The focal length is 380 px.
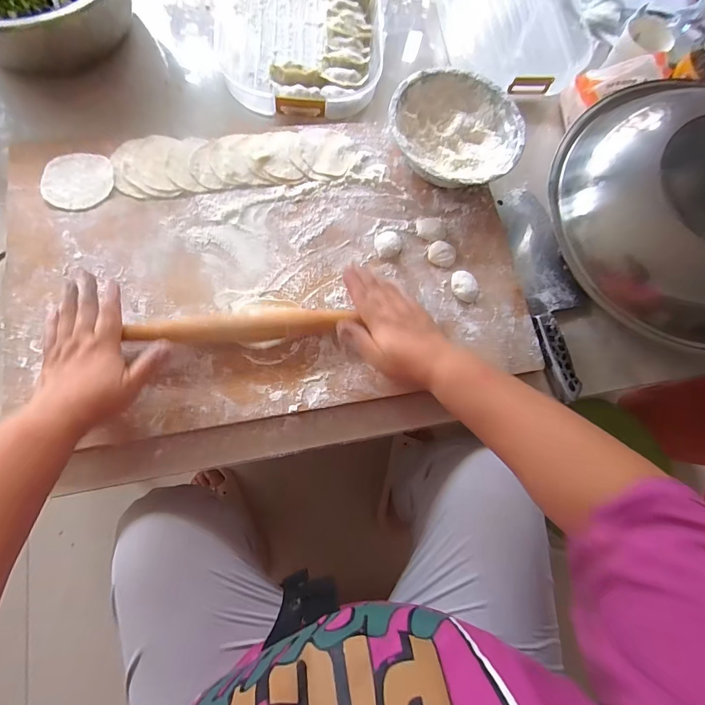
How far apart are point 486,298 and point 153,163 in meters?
0.421

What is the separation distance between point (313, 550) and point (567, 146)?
814 mm

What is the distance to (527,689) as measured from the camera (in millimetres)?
183

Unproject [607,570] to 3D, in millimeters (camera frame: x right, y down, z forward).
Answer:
(156, 133, 230)

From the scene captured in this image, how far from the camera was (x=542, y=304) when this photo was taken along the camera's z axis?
1.544ft

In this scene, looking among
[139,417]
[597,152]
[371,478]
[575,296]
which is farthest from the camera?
[371,478]

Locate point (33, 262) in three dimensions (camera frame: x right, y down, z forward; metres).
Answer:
(-0.336, -0.094, 0.396)

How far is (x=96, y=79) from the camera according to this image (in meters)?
0.487

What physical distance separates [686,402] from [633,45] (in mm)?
567

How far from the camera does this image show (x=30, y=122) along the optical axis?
464 mm

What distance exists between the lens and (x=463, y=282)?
1.449 feet

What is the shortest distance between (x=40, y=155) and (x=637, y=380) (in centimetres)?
75.5

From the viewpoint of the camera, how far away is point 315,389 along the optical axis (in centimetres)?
40.2

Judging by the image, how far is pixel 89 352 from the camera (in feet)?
1.110

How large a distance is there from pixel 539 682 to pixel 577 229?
16.80 inches

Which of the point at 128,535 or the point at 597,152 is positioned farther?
the point at 597,152

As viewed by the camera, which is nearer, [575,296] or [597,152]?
[597,152]

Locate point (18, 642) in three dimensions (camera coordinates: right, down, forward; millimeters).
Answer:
(-584, 507, 658)

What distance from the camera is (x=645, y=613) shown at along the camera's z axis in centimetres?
19.8

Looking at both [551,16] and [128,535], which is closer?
[128,535]

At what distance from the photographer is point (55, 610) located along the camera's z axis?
69.1cm

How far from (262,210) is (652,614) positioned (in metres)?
0.473

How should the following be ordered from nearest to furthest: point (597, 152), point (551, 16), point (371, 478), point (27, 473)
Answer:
point (27, 473), point (597, 152), point (551, 16), point (371, 478)
